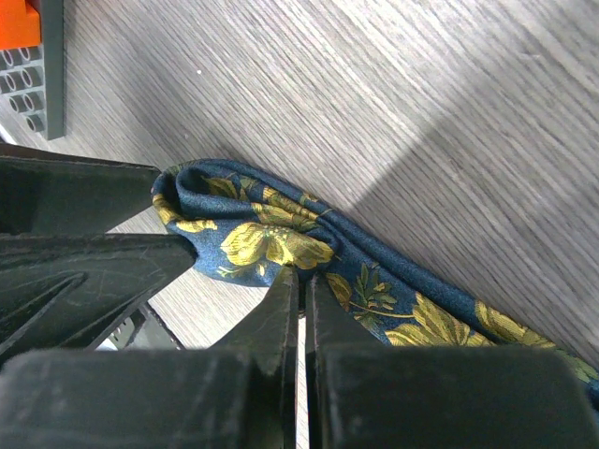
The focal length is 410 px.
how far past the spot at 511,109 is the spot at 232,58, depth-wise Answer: 1.8 inches.
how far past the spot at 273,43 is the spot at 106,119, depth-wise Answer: 3.2 inches.
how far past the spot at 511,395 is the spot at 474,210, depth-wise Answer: 3.0 inches.
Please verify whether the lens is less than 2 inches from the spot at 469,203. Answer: Nope.
